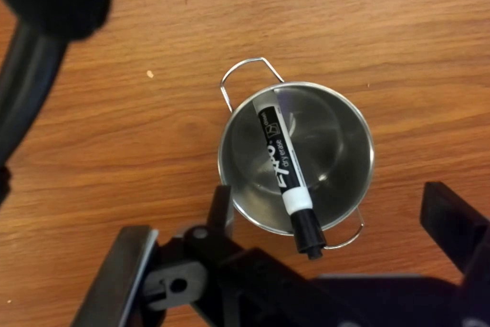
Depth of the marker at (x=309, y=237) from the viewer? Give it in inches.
8.2

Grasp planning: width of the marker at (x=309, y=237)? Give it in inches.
0.7

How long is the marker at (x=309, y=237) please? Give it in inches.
4.6

